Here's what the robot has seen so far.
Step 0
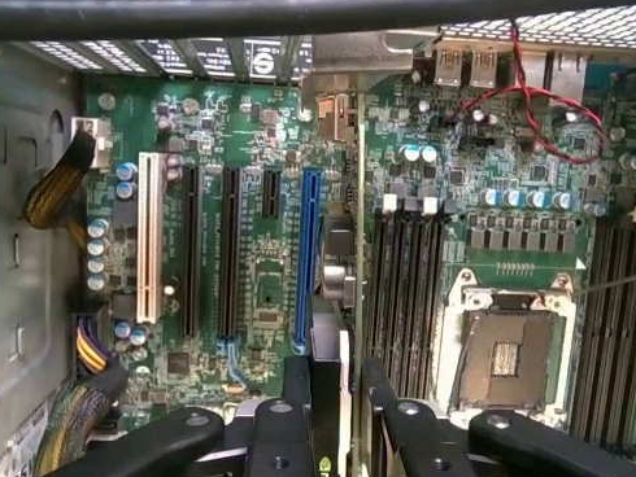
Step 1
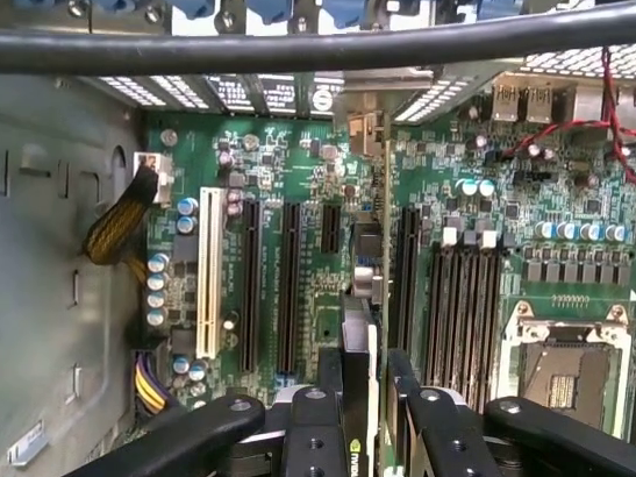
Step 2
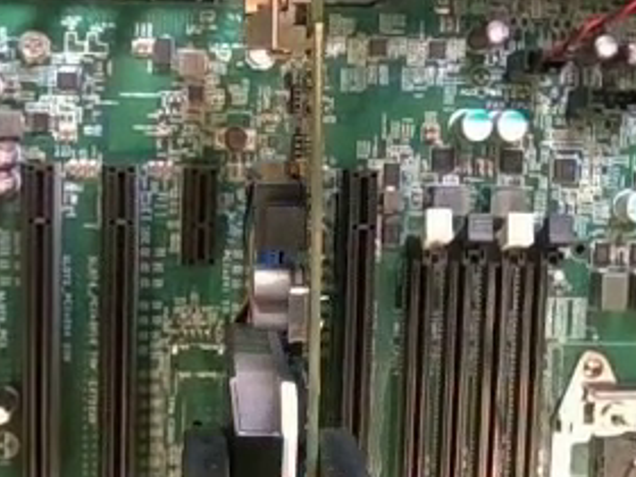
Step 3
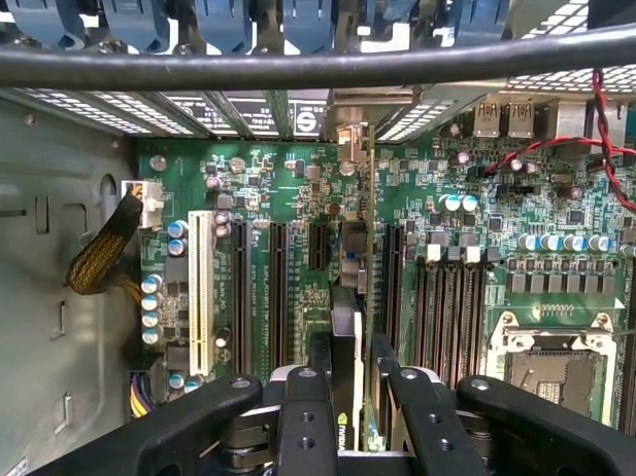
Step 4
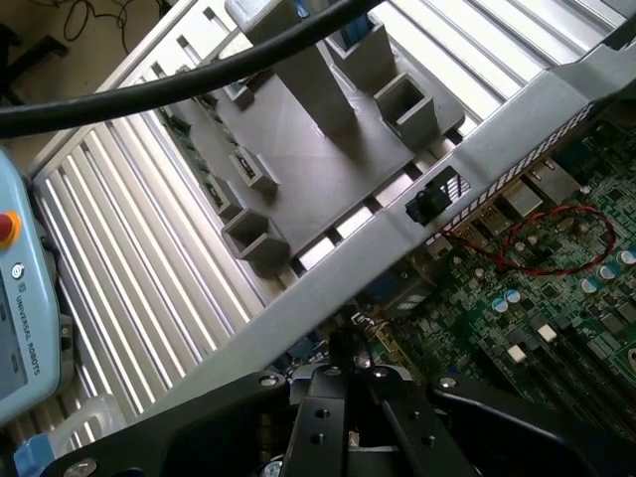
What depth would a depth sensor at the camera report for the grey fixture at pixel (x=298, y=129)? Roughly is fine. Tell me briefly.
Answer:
The grey fixture at pixel (x=298, y=129) sits about 33 centimetres away.
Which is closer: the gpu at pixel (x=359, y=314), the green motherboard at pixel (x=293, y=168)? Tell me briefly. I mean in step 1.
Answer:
The nearer one is the gpu.
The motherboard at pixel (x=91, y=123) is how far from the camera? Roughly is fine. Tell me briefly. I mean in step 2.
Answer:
23 centimetres from the camera.
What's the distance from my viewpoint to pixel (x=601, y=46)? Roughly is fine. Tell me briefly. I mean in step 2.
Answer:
It's about 24 centimetres away.
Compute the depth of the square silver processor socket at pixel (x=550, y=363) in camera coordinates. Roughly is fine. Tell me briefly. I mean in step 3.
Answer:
23 centimetres, roughly.
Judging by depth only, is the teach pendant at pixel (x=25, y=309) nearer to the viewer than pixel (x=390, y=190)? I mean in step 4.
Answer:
Nope
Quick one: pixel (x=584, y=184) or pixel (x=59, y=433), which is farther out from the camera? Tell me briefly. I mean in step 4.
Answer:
It's pixel (x=584, y=184).
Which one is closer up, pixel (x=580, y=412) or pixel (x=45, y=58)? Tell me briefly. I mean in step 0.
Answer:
That's pixel (x=45, y=58).
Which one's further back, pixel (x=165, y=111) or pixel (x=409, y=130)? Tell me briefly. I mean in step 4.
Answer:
Pixel (x=165, y=111), by depth.
